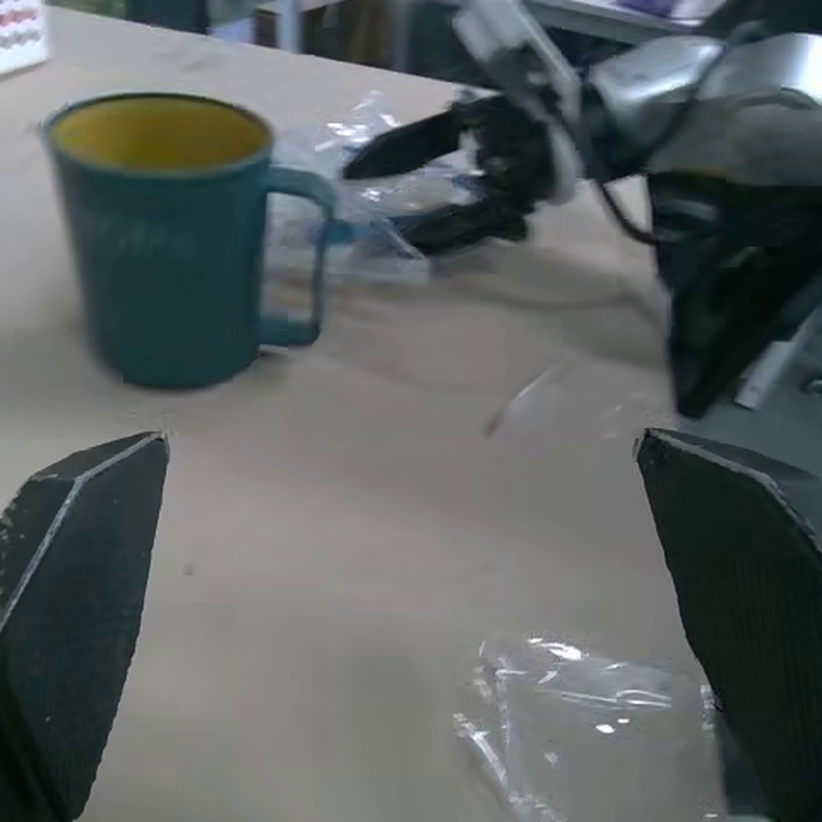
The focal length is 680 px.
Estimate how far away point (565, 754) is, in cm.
18.0
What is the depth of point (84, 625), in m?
0.072
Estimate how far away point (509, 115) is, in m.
0.335
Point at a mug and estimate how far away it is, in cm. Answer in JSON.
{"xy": [163, 240], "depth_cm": 23.7}
